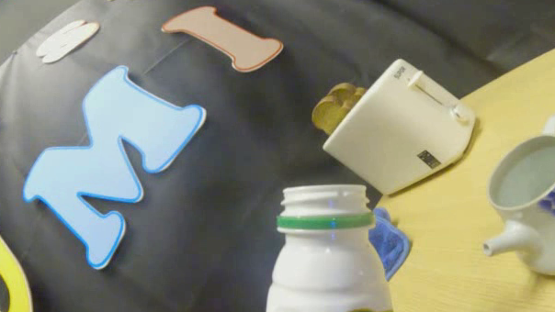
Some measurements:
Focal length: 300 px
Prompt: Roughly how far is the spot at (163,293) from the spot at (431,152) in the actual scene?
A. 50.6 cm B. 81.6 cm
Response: A

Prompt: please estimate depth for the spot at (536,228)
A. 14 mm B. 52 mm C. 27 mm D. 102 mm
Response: D

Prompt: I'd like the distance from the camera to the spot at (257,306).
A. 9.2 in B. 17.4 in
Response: B

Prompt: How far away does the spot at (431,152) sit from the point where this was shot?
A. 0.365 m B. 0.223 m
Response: A

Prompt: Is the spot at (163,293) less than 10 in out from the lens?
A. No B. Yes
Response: A

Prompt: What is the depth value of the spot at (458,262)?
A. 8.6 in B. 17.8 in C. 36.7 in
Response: A

